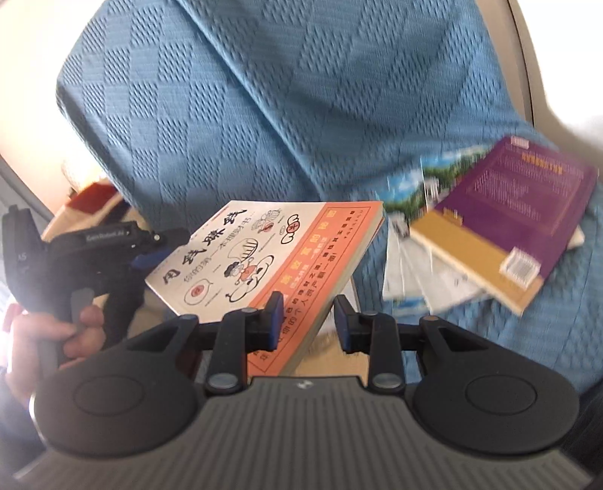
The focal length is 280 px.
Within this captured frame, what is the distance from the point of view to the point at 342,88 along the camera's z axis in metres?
0.29

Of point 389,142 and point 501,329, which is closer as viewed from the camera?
point 501,329

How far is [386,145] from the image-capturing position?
338 mm

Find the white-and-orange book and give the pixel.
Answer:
(271, 260)

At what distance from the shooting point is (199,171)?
16.00 inches

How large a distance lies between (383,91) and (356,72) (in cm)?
4.0

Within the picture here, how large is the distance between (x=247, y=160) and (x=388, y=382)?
372 mm

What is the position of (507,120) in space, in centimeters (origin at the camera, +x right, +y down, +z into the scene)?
(29.0, -16.6, 29.2)

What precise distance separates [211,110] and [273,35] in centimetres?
14.1

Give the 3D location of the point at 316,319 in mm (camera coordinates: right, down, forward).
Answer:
(6, 39, 129)

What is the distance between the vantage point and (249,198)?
0.43 meters

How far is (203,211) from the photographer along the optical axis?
1.508 feet

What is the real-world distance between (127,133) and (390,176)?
0.43 metres

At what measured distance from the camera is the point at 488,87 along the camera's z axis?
10.52 inches

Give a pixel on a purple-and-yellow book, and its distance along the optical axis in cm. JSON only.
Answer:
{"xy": [505, 222], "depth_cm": 21.4}

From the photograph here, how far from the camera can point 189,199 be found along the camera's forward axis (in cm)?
44.6

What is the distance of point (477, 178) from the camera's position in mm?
266

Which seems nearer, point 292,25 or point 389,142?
point 292,25

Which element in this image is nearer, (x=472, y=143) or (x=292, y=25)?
(x=292, y=25)
